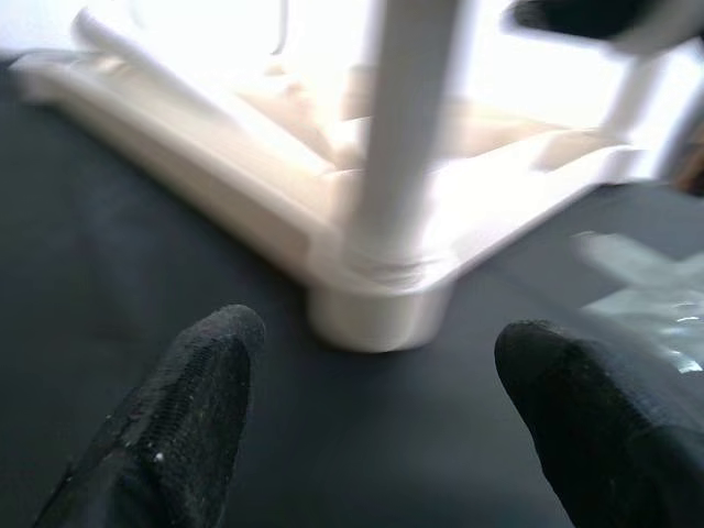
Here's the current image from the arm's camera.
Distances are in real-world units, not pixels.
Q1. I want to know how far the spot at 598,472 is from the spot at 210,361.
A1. Around 6.3 centimeters.

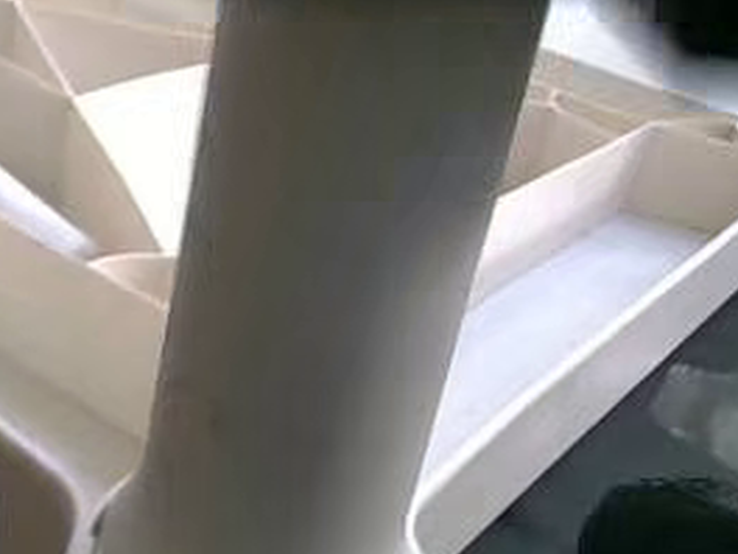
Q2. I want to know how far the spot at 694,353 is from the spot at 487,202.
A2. Around 26.2 centimeters.

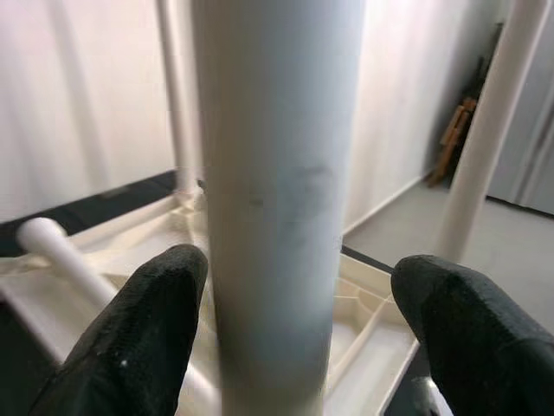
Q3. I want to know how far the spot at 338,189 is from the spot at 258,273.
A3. Around 2.4 centimeters.

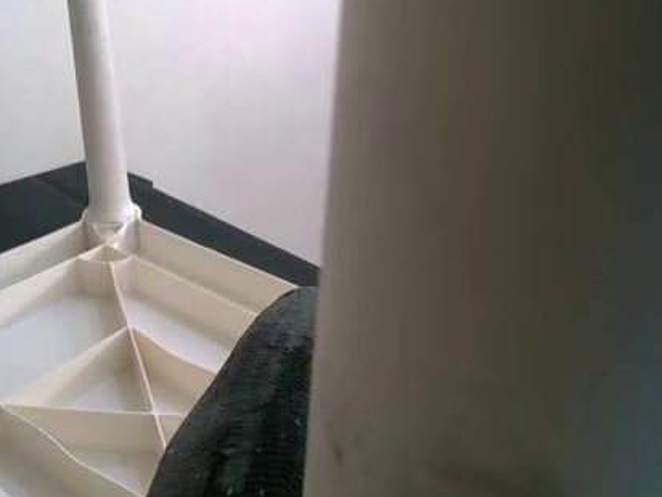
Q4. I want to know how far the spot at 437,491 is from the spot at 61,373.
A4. Around 45.0 centimeters.

